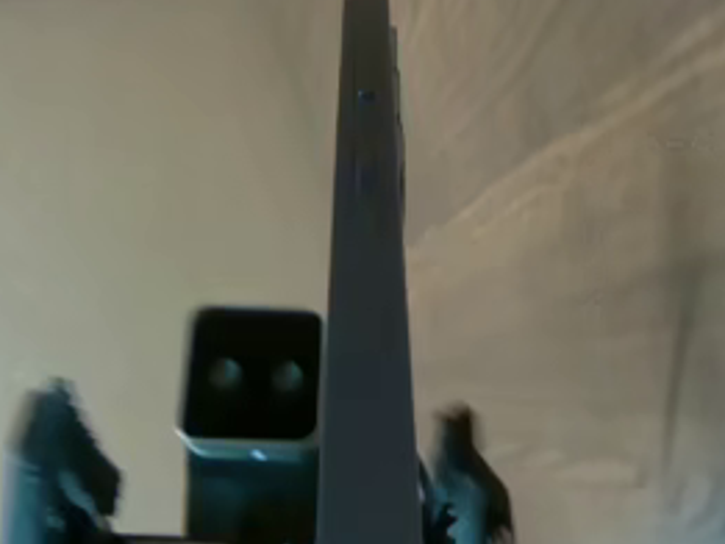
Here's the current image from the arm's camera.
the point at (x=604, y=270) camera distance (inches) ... 16
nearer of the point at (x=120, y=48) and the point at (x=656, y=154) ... point at (x=656, y=154)
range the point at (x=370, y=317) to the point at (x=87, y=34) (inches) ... 35
